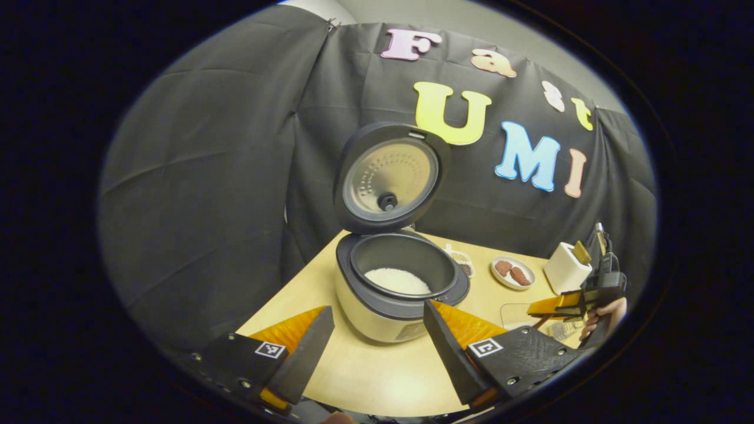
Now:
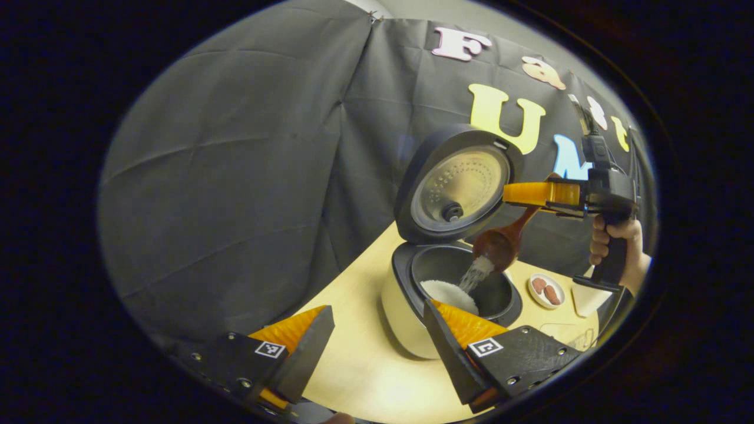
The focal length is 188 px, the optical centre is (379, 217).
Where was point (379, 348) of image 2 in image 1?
[340, 335]
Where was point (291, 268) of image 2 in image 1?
[262, 274]
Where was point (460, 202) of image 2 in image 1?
[394, 192]
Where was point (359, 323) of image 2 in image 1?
hidden
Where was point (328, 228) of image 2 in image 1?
[294, 233]
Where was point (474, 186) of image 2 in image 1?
[404, 176]
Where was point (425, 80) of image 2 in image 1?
[372, 83]
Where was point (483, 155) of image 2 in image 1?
[404, 146]
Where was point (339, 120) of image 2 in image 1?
[293, 129]
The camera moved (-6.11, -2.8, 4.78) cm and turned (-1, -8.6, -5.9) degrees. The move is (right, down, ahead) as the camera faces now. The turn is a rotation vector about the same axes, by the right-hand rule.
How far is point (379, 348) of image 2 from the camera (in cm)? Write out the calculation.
Same point in image 1: (340, 335)
Lens distortion: too large to triangulate
Depth by eye ≈ 28.0 cm
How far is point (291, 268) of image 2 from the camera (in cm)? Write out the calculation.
Same point in image 1: (262, 274)
Lens distortion: too large to triangulate
Depth by eye ≈ 77.4 cm
